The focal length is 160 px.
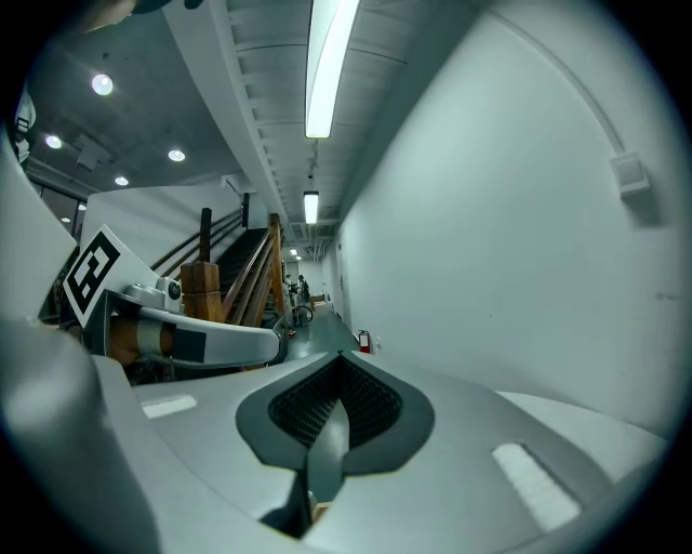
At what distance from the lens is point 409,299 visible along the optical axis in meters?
1.058

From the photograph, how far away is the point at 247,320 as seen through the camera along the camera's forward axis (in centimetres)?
133.4

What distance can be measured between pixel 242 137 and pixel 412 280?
1.717 metres

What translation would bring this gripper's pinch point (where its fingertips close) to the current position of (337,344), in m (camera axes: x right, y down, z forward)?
(-0.095, 1.102, 2.482)

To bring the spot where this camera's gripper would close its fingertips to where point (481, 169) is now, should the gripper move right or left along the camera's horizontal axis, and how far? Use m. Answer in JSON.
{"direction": "right", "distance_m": 0.517}

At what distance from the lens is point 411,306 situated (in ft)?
3.397

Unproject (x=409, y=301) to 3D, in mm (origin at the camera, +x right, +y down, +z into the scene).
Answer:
(443, 179, 1060)

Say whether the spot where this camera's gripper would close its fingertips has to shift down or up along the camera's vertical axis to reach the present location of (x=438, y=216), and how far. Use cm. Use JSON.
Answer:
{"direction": "up", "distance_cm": 34.2}

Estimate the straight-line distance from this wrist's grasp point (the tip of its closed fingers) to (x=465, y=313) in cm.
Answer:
74.1

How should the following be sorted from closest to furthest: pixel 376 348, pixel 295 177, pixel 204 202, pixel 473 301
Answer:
pixel 473 301, pixel 376 348, pixel 295 177, pixel 204 202

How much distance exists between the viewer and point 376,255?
1.569m

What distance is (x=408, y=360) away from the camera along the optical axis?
108.7 centimetres

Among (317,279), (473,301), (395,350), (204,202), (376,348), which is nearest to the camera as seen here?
(473,301)

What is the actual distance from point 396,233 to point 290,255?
3.704 m

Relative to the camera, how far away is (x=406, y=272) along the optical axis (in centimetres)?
108.0

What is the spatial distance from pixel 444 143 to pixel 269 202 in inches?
94.72

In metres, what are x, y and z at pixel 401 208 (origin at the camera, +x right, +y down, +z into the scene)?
(0.394, -0.457, 1.039)

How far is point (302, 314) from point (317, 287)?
1.119 metres

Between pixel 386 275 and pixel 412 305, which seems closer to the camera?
pixel 412 305

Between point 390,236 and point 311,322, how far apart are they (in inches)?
124.99

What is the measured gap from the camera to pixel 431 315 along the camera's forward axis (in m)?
0.832

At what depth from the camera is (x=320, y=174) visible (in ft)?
6.618

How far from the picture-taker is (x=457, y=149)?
508 millimetres

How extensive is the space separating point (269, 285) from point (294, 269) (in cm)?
199.4

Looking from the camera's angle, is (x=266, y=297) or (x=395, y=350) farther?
(x=266, y=297)

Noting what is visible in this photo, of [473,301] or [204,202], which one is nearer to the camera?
[473,301]

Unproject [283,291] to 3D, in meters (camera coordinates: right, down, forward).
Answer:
(-1.127, 0.310, 2.947)
